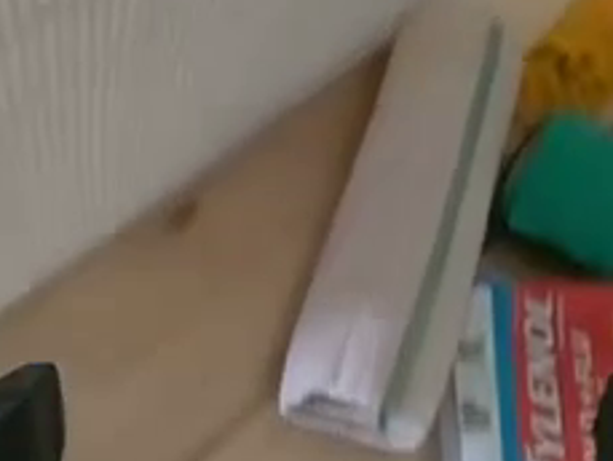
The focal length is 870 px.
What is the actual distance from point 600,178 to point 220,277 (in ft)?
0.466

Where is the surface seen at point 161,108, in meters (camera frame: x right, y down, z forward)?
(-0.038, -0.031, 0.224)

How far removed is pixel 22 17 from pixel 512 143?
25.5cm

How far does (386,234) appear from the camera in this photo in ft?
0.947

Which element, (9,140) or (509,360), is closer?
(9,140)

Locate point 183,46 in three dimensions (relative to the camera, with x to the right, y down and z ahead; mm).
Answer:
(-28, -42, 197)

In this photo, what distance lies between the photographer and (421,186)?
0.979 ft

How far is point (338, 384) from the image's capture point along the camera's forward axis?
0.260m

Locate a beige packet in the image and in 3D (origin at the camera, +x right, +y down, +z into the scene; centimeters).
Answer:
[392, 245], at (2.8, 0.5, 28.7)

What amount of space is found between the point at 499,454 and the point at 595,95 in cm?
15.0

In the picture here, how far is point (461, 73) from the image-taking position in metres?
0.315

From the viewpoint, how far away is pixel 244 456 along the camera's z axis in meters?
0.293

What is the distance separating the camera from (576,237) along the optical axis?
1.047 ft

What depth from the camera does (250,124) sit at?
309mm

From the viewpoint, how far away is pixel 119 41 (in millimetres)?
170

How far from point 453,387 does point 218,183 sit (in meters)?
0.114

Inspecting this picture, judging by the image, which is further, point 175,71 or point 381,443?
point 381,443
